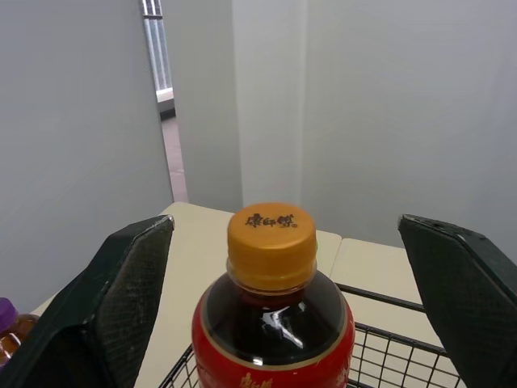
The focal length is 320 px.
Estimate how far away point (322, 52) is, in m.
0.771
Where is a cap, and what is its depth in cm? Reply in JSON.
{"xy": [271, 234], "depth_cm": 8.1}
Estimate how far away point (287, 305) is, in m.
0.093
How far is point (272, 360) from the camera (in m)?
0.087
